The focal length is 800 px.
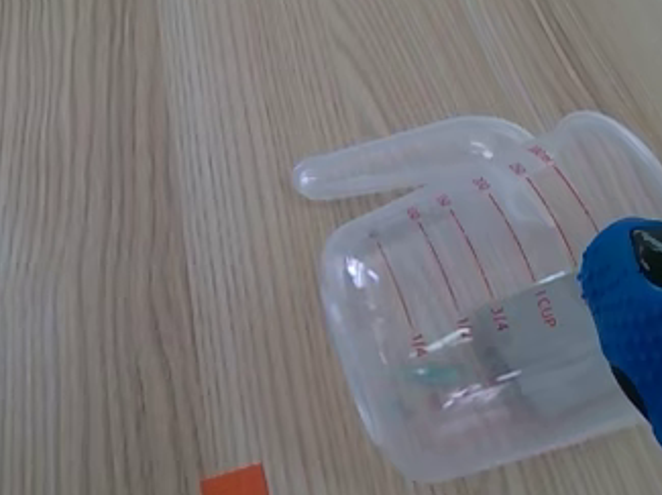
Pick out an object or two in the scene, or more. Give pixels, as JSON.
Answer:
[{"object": "beaker", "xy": [500, 322]}]

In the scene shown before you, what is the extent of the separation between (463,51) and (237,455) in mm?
206

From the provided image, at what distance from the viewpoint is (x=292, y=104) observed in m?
0.34

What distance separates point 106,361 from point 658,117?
24.3cm

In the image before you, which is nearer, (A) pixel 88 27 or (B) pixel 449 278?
(B) pixel 449 278

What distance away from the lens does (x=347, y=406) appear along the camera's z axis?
263 millimetres

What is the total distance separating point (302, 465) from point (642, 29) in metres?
0.26

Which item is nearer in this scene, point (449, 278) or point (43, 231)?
point (449, 278)

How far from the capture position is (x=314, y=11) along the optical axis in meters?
0.37

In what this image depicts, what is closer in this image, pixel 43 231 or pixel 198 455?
pixel 198 455

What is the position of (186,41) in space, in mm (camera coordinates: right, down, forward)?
(-66, -93, 360)

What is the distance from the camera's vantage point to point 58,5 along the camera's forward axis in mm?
373

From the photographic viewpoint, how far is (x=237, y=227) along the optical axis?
0.994 ft

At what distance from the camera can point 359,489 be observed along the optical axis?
24.8 centimetres

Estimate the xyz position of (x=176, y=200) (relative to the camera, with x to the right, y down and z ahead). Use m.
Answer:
(-0.060, -0.018, 0.310)

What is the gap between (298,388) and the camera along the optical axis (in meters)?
0.27

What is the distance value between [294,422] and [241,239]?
0.07 metres

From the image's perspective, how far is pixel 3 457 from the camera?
253 millimetres
